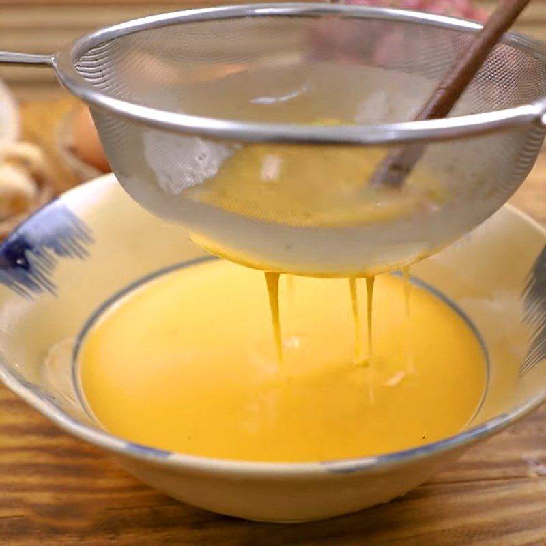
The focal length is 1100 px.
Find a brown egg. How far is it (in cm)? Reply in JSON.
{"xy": [87, 140], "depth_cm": 66.7}
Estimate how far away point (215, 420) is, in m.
0.475
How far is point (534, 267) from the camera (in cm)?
51.1
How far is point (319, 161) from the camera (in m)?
0.443
